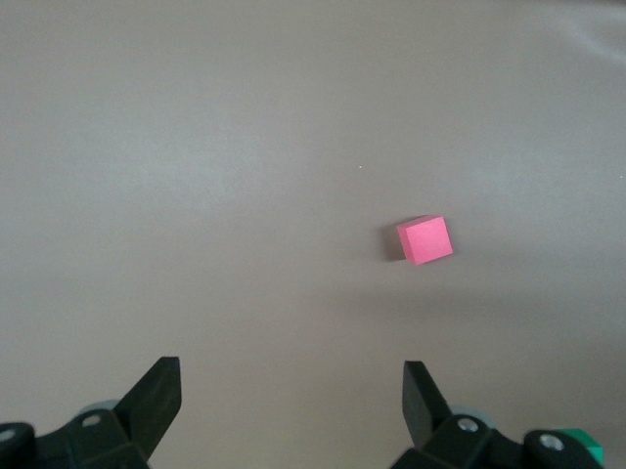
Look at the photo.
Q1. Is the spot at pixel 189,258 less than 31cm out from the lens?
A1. No

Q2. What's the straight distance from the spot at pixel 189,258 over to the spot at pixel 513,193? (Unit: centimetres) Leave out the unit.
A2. 54.9

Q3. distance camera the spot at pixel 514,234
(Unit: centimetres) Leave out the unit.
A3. 63.2

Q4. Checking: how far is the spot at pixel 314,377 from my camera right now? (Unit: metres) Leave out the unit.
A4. 0.653

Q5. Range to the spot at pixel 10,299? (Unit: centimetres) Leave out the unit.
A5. 63.4

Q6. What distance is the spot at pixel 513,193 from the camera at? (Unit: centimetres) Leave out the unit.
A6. 62.5

